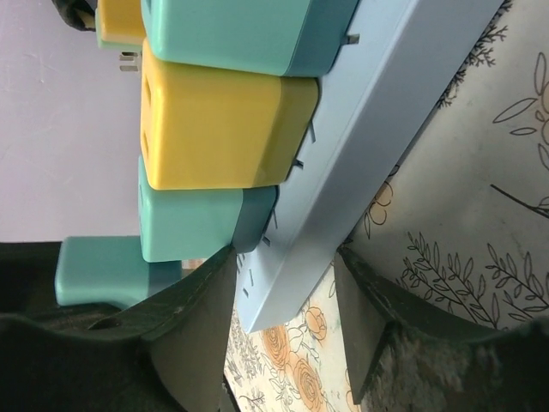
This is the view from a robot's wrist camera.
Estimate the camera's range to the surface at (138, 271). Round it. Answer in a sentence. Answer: It's about 15 cm away.
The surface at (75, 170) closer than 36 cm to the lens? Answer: no
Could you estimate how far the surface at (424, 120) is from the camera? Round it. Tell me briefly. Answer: 10 cm.
